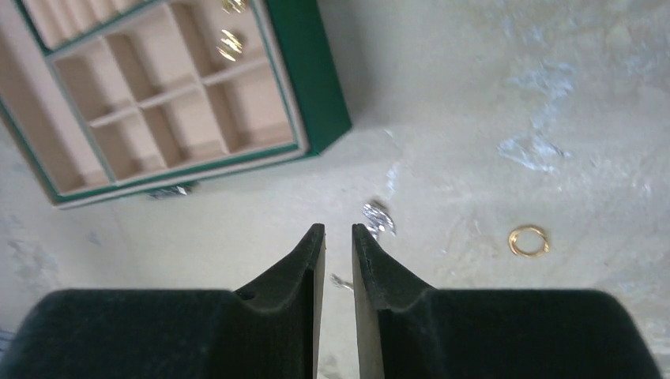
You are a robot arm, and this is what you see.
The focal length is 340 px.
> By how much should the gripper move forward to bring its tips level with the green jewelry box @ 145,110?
~8.4 cm
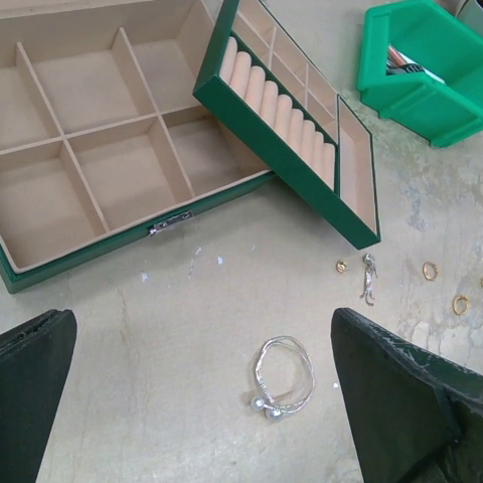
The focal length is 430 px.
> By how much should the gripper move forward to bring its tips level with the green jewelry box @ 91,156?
~20.8 cm
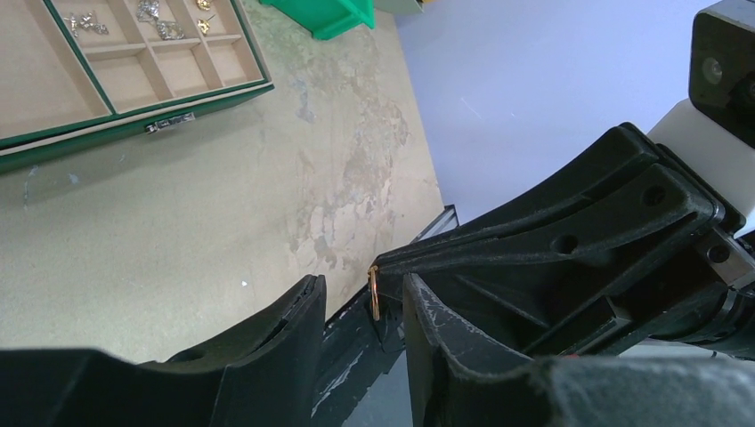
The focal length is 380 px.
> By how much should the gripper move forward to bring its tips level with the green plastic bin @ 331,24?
~43.8 cm
